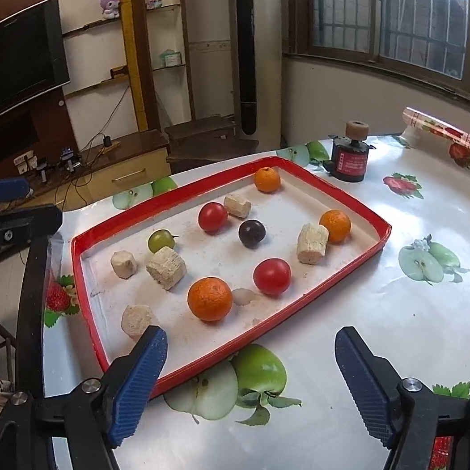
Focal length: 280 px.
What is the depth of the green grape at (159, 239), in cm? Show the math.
Real span ≈ 3.0 cm
Endpoints: (147, 243), (176, 236)
Apparent span = √((176 − 147)² + (243 − 236)²) = 30 px
Distance = focal length × real span ÷ apparent span = 280 × 3.0 ÷ 30 = 28.0 cm
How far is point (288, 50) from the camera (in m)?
1.645
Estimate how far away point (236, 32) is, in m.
1.385
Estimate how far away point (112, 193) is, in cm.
160.9
